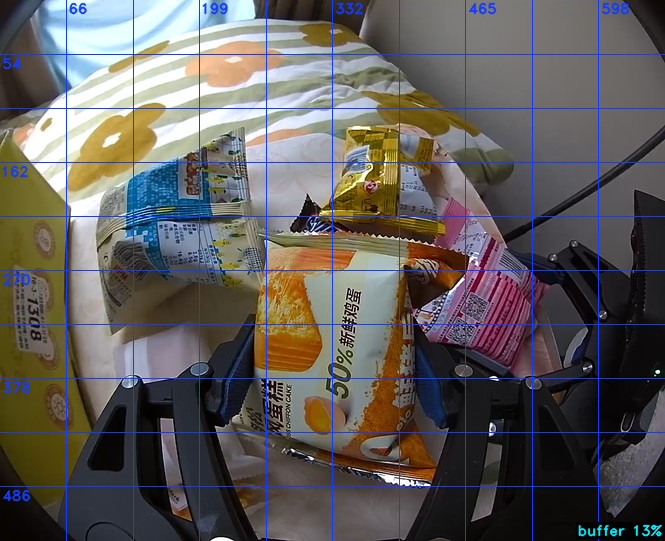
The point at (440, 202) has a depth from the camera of 22.2 centimeters.
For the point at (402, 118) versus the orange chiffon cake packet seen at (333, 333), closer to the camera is the orange chiffon cake packet seen at (333, 333).
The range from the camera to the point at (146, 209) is 11.3 centimeters.
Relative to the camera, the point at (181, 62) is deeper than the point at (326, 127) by 9.6 centimeters.
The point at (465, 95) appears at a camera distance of 59.8 centimeters.
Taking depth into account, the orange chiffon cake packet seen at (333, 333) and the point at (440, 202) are 18.4 centimeters apart.
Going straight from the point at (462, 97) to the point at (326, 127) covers 53.1 centimeters.
